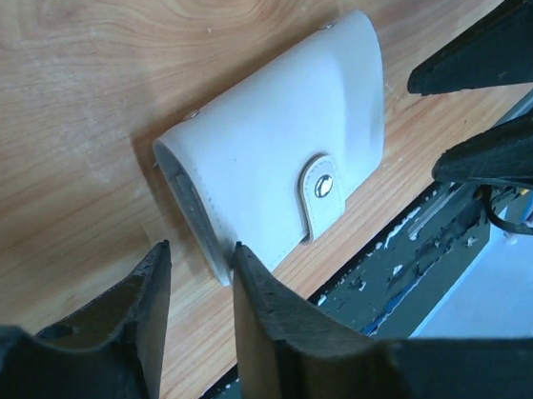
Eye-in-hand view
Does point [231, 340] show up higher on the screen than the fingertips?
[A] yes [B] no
B
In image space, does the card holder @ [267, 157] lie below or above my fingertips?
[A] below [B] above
B
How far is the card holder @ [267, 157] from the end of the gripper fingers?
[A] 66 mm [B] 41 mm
B
